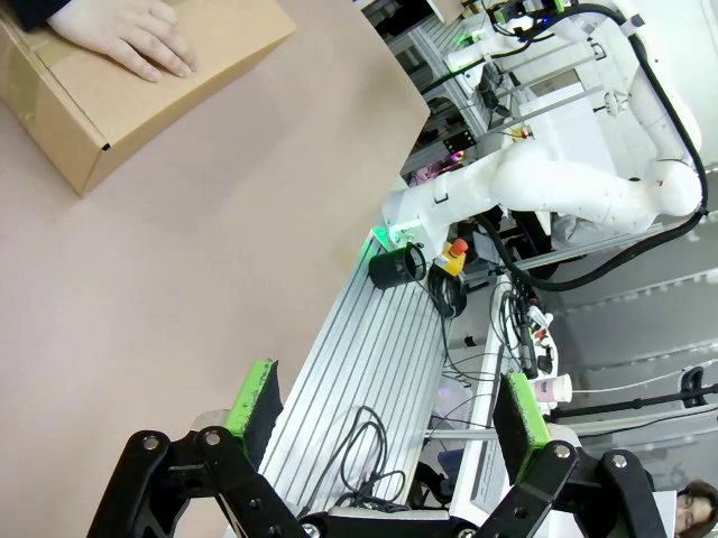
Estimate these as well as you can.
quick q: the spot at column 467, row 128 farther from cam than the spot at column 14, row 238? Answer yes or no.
Yes
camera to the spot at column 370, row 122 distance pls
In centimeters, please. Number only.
76.5
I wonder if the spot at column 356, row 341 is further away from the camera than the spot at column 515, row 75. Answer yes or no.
No
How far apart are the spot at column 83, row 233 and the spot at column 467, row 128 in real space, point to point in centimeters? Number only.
181.1
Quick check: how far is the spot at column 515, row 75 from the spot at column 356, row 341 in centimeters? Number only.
235.3
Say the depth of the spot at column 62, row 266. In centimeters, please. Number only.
31.7
